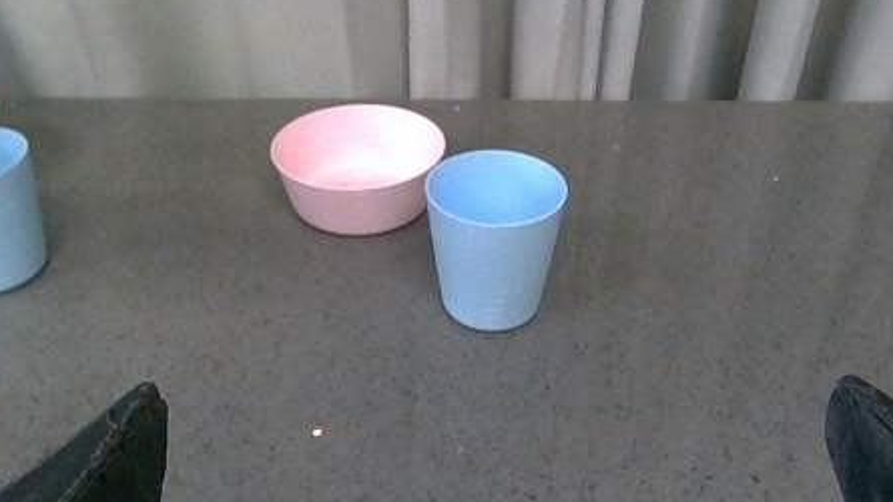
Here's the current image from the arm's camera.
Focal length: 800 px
[request] Need the cup at (496, 201)'s length. [meters] Roughly is fine.
[reply] 0.10
[request] how wide would u say the cup at (496, 201) is
[meters] Roughly is fine.
[reply] 0.06
[request] the depth at the pink bowl? [meters] Roughly is fine.
[reply] 0.61
